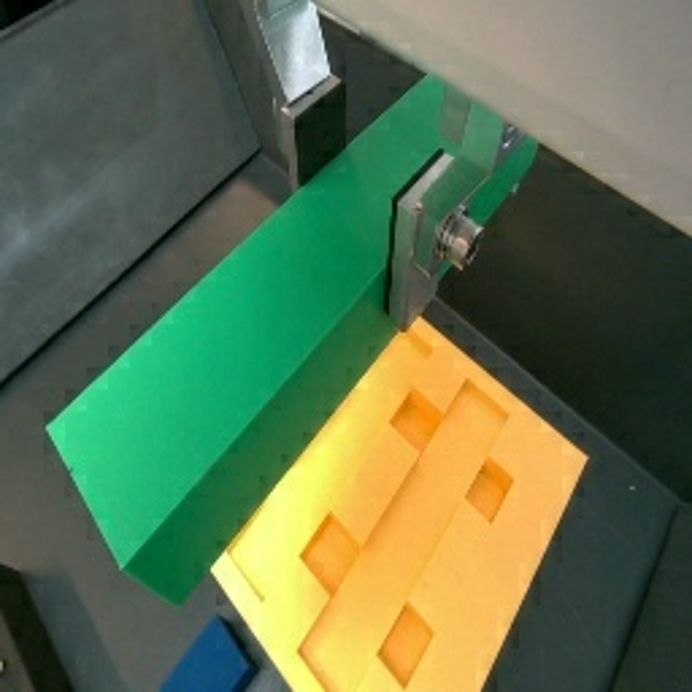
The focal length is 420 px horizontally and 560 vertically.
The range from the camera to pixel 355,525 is 0.305 meters.
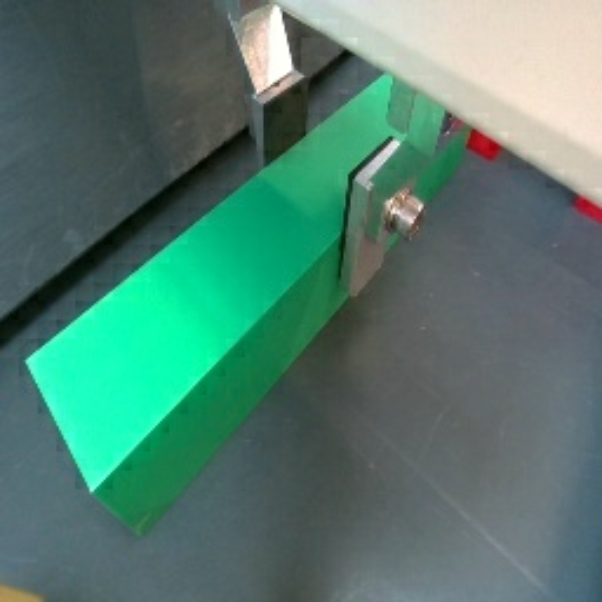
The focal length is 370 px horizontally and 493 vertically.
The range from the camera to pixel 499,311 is 0.153 meters.
